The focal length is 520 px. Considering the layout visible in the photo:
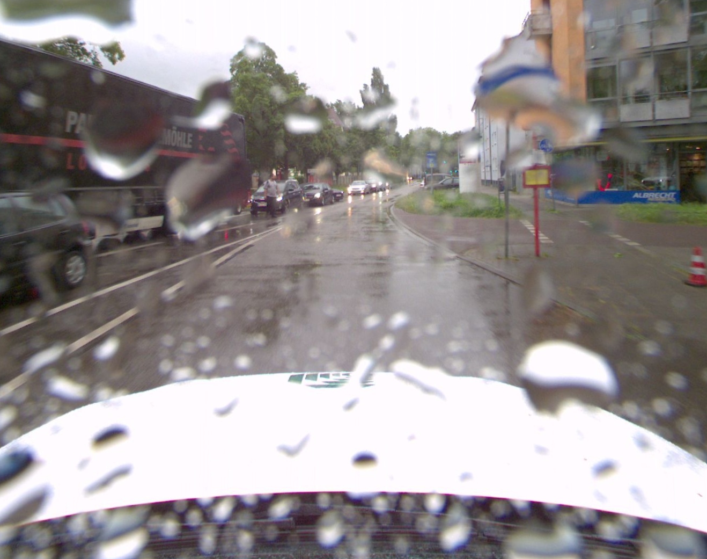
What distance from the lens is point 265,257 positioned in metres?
9.91

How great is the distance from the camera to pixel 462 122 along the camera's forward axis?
951cm

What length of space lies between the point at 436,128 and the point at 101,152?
705cm

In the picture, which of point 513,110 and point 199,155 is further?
point 199,155

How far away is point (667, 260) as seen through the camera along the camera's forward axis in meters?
9.60

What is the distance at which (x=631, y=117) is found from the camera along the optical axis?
1987 cm

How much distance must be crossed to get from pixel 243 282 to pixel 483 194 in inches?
190

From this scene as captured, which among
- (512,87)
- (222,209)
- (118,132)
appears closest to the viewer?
(512,87)

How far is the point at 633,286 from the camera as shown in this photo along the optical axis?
7577 mm

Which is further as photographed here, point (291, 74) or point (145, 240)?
point (291, 74)

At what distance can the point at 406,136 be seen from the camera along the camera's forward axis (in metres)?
9.78

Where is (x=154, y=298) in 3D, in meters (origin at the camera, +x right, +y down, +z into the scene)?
(-2.56, 0.23, 6.62)

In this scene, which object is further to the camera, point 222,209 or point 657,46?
point 657,46

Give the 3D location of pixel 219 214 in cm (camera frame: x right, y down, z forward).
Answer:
(-462, -216, 1735)

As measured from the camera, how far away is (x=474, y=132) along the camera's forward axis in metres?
9.60

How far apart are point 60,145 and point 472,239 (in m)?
8.17

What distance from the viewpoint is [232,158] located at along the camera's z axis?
18080mm

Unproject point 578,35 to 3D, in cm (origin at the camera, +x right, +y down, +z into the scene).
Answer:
(390, -416, 868)

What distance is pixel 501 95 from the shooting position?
30.4 feet

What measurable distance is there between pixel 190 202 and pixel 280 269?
306 inches

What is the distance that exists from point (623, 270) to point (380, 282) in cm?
399

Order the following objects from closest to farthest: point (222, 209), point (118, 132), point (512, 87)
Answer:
1. point (512, 87)
2. point (118, 132)
3. point (222, 209)

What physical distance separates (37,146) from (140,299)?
506 cm
